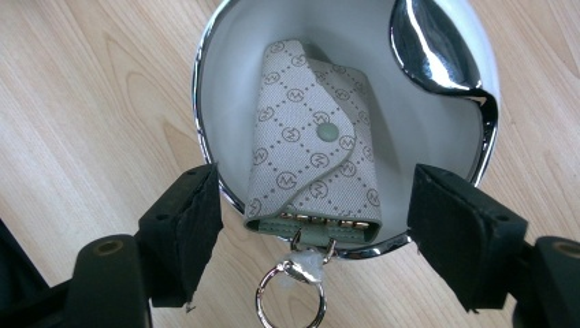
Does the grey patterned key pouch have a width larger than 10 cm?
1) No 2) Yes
1
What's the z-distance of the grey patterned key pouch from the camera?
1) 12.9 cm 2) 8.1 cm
1
